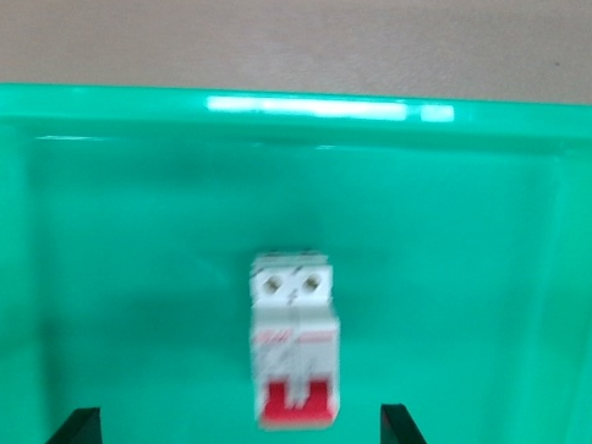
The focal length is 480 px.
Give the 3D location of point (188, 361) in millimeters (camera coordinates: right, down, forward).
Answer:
(-61, 80, 265)

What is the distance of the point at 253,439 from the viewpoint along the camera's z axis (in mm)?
277

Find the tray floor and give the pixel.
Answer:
[61,252]

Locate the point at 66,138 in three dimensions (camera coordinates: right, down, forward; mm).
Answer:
(-117, -42, 236)

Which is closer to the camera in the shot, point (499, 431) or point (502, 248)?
point (502, 248)

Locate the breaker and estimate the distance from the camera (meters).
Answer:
[296,340], 0.196 meters

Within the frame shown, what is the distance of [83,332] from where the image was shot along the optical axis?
25.8cm

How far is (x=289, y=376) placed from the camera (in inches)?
7.77

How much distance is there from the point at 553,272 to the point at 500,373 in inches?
2.60

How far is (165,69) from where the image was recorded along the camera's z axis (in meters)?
0.232

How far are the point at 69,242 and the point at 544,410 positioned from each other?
0.917 ft

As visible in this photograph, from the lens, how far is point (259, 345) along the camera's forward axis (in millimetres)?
196

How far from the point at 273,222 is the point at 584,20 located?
180 mm

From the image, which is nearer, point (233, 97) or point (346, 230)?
point (233, 97)

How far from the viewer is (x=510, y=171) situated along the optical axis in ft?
0.825

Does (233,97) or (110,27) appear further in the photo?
(110,27)

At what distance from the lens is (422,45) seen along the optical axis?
23.7 centimetres

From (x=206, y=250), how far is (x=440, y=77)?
0.148 meters

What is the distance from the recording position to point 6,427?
24.3 centimetres
